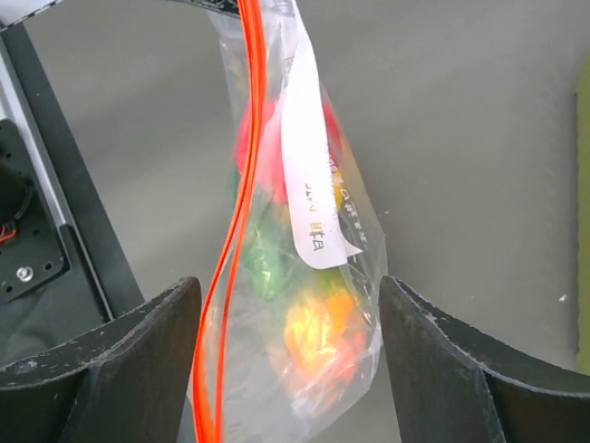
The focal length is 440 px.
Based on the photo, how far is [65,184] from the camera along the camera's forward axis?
448mm

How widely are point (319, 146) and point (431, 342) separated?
0.339 ft

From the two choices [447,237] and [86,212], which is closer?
[447,237]

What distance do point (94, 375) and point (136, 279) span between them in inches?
13.69

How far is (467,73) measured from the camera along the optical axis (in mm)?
425

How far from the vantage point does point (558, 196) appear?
0.371 m

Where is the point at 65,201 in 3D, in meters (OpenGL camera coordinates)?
(-0.231, 0.020, -0.439)

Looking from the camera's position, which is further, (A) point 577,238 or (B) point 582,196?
(A) point 577,238

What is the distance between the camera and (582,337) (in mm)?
308

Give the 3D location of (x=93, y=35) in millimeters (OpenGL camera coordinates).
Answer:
(-236, 218, -511)

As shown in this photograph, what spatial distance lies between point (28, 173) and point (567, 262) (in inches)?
19.94

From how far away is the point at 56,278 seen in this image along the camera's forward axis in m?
0.401

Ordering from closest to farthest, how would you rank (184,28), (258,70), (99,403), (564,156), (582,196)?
(99,403) → (258,70) → (582,196) → (564,156) → (184,28)

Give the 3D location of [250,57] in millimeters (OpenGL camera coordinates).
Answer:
(-16, 57, -153)

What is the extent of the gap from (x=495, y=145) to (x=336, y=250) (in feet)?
0.921

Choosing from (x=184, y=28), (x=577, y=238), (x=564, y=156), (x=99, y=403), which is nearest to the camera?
(x=99, y=403)

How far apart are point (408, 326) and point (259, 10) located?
4.51 inches

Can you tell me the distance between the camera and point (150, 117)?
18.03 inches

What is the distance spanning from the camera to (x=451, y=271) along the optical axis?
362mm

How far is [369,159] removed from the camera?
1.338ft

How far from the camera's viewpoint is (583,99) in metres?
0.357

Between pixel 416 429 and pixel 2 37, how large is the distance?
0.657 metres
